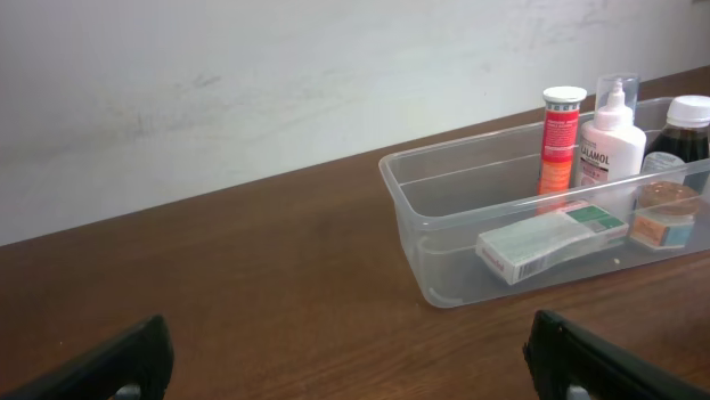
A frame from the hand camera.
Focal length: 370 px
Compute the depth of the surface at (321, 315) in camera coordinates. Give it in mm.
339 millimetres.
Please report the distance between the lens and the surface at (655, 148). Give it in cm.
35.5 centimetres.
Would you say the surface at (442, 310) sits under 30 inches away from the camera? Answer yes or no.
Yes.
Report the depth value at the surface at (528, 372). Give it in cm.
26.0 centimetres.
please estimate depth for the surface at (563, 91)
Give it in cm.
33.0 centimetres.
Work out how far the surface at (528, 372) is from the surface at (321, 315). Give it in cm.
17.3 centimetres.
